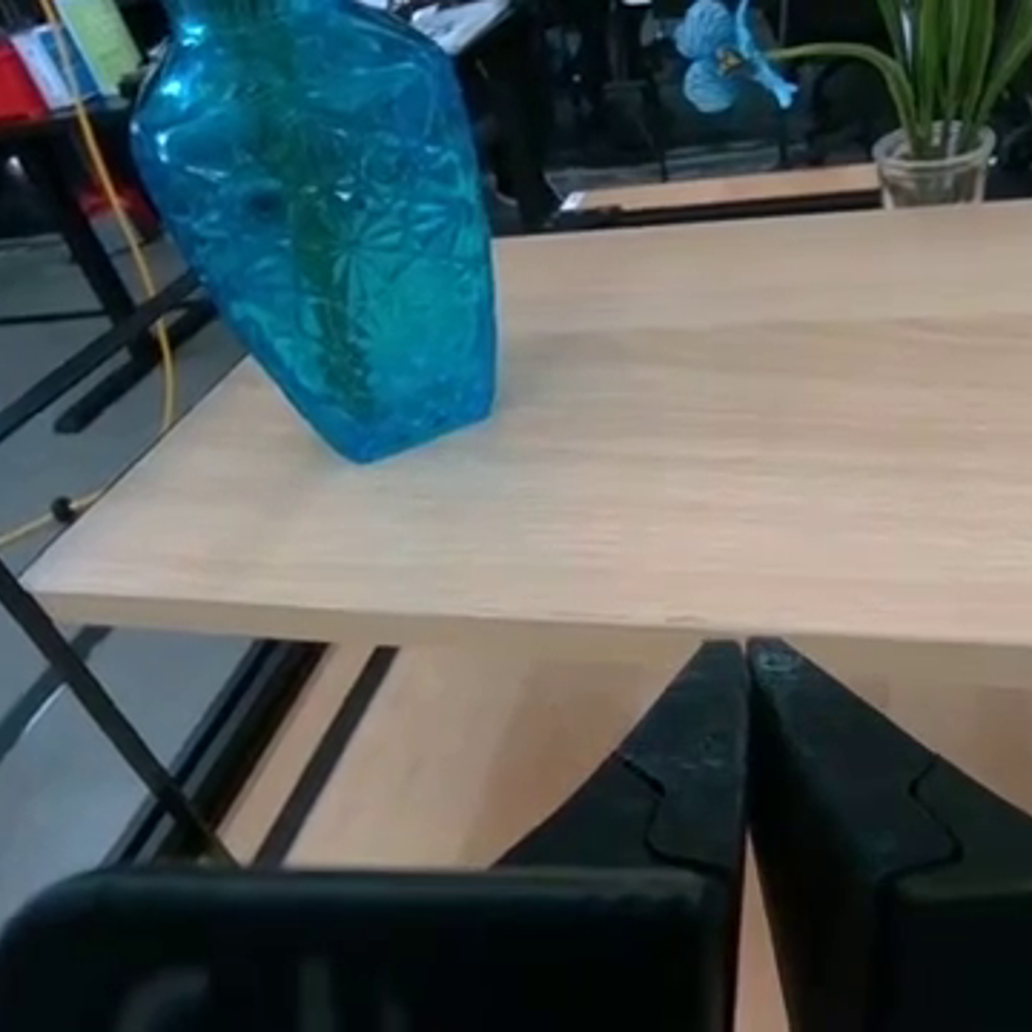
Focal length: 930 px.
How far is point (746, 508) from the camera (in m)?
0.206
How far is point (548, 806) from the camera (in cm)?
33.0
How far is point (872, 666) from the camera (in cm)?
17.4
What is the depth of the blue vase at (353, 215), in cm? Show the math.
Physical size ≈ 6.5 cm
Edges: (180, 246), (480, 194)
Size in the image = √((480 − 180)² + (246 − 194)²) = 304 px
Distance from the camera = focal length × physical size / size in the image = 930 × 6.5 / 304 = 19.9 cm
